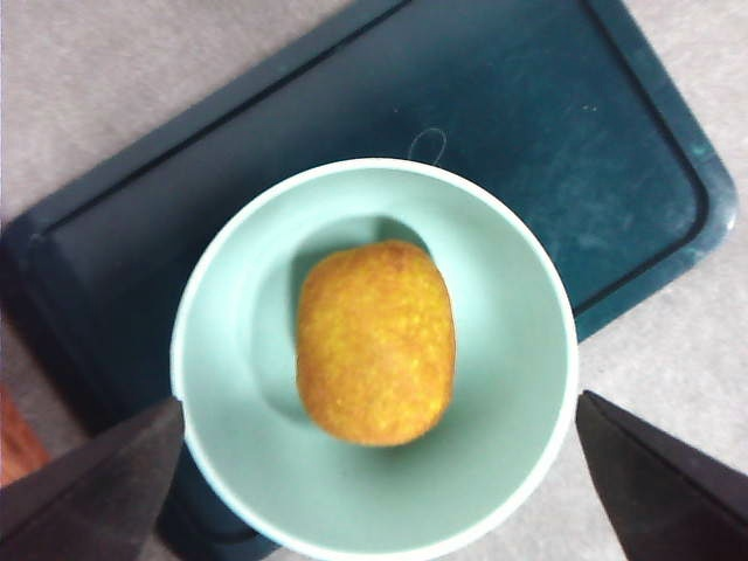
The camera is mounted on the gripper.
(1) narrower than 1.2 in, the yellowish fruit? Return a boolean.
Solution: false
